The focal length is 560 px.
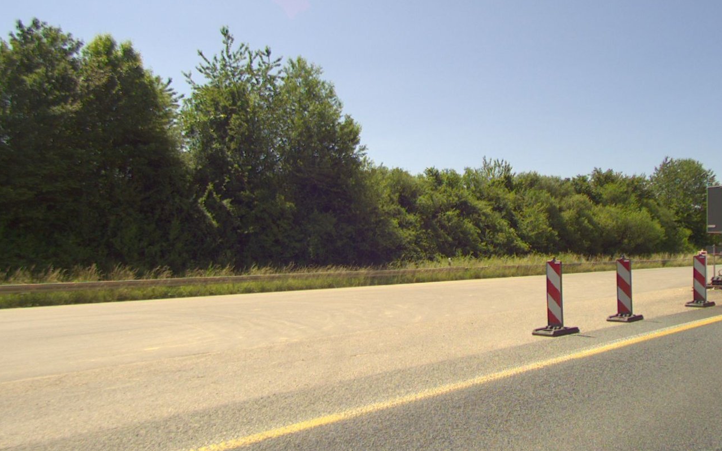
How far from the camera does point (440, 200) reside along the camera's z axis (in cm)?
4354

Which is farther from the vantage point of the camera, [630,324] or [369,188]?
[369,188]

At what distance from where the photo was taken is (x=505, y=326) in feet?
33.8

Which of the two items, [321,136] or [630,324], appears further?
[321,136]

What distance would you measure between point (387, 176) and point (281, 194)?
36.9 ft

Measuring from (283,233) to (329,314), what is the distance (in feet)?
63.4

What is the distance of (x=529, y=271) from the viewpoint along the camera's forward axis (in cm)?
3936

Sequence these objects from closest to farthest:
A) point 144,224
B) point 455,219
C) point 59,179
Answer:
point 59,179 → point 144,224 → point 455,219

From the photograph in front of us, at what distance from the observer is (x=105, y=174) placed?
28451mm

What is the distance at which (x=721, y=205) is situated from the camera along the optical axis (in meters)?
19.8

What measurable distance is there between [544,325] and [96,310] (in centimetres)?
1377

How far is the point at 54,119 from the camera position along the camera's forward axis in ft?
86.2

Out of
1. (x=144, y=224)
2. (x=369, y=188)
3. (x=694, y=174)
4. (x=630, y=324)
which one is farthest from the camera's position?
(x=694, y=174)

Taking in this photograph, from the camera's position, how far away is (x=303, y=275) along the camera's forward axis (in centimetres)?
2753

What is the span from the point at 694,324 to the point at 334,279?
20.2 meters

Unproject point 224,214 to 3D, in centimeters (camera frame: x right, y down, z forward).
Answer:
(-756, -57, 3124)

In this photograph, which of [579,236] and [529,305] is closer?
[529,305]

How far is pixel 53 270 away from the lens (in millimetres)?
25006

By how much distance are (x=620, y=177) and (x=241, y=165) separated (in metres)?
48.6

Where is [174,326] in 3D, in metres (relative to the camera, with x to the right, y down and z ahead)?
(-4.02, 2.10, 12.16)

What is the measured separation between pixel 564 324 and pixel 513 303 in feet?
14.9

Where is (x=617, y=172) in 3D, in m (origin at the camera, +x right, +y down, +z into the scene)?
(32.36, -6.45, 70.19)

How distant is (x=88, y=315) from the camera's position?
15.7 meters
